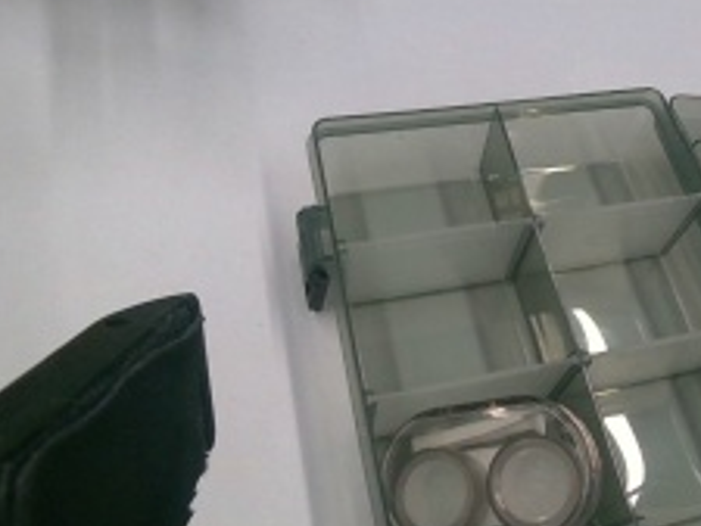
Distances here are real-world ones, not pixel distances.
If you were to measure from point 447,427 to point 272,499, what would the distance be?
0.06 metres

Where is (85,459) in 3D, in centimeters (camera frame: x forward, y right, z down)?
(6.9, -2.4, 1.9)

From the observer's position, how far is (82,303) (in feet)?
0.81

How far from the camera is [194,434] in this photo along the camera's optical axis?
89mm

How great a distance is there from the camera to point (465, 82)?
11.56 inches

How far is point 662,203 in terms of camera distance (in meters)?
0.21

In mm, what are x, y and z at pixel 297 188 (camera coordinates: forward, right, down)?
(267, -19, -28)

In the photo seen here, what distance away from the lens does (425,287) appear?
0.24 m

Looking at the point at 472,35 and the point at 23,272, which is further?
the point at 472,35

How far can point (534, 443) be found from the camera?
0.18m

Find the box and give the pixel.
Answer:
(562,287)

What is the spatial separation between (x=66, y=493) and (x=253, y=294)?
18.0 centimetres

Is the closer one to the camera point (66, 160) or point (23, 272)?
point (23, 272)

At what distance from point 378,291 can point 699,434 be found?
0.12 metres

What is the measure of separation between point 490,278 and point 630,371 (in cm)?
5.9

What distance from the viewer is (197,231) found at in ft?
0.85

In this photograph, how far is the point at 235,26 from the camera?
306 millimetres
